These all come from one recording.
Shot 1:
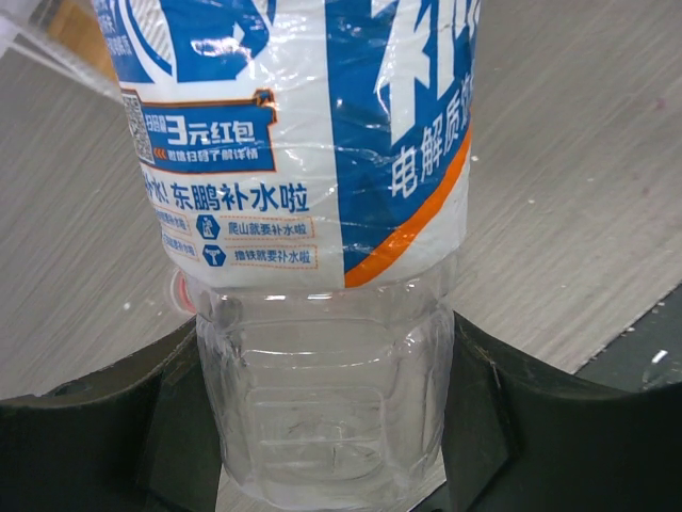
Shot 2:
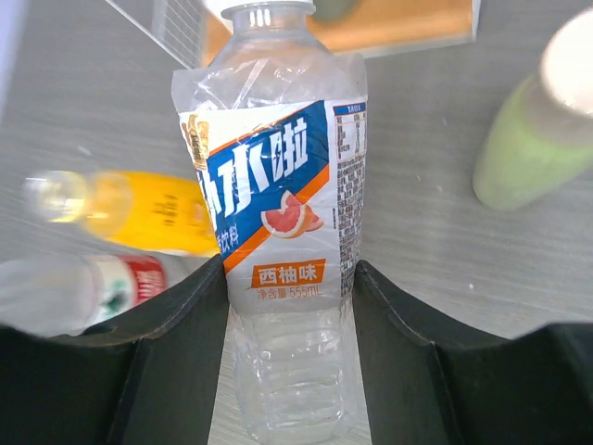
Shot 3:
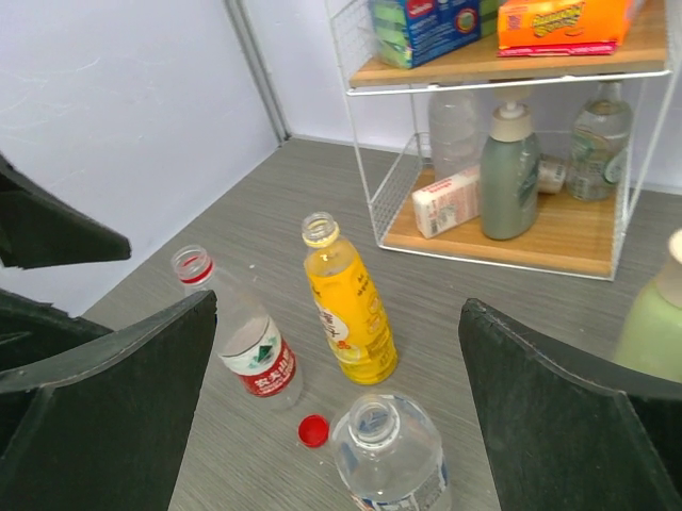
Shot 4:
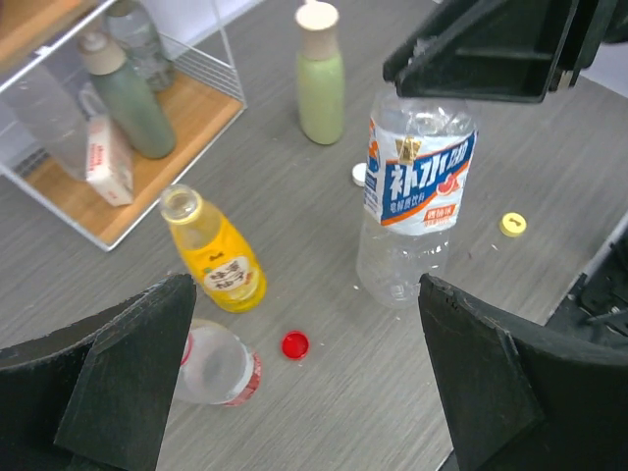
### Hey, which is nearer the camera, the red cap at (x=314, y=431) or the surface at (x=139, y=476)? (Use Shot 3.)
the surface at (x=139, y=476)

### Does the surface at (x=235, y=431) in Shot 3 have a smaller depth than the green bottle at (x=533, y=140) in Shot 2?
no

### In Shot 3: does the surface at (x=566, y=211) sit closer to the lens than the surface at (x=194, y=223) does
yes

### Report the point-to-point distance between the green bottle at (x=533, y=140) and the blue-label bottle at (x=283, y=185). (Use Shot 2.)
15.5 centimeters

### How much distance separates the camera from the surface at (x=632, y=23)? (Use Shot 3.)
37.3 centimeters

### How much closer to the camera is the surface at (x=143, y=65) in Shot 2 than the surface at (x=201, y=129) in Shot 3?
36.7 centimeters

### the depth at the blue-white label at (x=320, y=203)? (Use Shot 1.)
7.1 centimeters

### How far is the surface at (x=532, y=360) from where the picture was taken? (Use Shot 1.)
9.1 centimeters

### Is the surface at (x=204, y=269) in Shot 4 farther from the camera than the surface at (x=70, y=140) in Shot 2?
no

